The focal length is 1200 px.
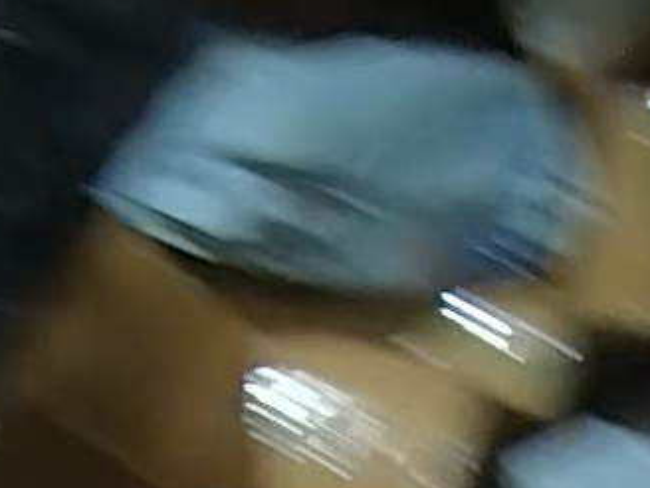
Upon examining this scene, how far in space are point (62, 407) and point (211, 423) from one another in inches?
4.36

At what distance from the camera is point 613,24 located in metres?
0.650

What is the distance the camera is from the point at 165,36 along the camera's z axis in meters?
0.663

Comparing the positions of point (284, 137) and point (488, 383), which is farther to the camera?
point (488, 383)

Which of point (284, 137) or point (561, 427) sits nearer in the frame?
point (284, 137)

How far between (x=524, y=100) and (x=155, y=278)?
0.228m

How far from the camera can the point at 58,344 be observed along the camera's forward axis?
0.679 metres

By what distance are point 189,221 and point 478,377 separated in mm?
191

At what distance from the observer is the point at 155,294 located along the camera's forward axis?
2.194 ft

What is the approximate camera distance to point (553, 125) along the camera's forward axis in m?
0.673

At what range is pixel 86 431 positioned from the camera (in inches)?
23.73

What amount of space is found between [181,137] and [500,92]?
180 mm

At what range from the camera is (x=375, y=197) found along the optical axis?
2.150 ft

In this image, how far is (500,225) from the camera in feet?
2.228

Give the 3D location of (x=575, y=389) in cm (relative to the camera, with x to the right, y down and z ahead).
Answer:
(15.1, 8.8, 71.5)

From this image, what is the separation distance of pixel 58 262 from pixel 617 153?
31.3cm

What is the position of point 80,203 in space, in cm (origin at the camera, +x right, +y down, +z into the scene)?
(-13.5, -2.2, 68.3)

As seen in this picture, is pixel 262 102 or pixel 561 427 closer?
pixel 262 102

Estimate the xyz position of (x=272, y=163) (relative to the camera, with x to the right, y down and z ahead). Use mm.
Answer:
(-27, -41, 623)

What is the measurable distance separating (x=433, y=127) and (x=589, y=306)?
13.4 centimetres

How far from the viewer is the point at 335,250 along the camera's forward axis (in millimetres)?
662
